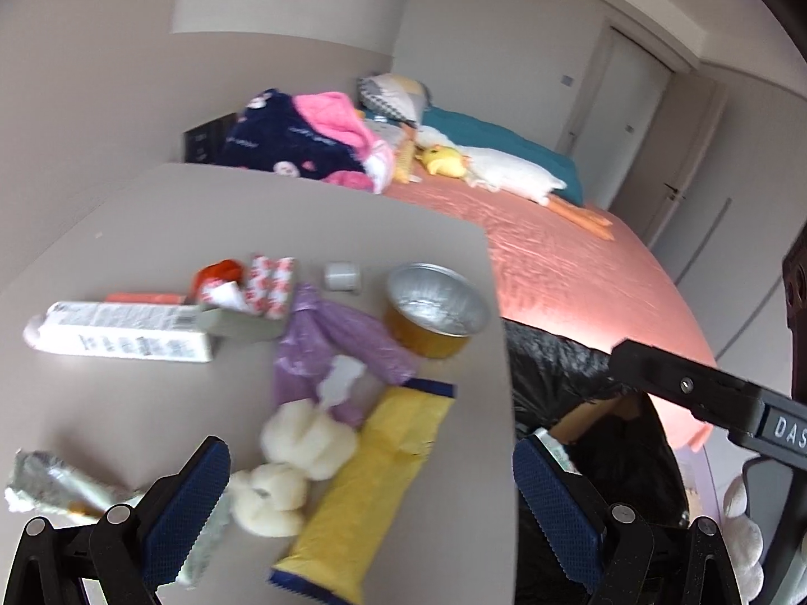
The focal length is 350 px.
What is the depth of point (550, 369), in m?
0.47
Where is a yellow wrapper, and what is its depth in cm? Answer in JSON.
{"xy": [378, 488], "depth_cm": 16.4}
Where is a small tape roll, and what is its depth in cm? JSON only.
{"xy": [342, 276], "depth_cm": 26.4}
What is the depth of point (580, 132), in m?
2.94
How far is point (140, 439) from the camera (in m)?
0.17
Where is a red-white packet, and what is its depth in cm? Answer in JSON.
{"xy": [266, 286], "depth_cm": 22.6}
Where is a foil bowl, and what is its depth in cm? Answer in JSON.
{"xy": [437, 309], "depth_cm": 29.0}
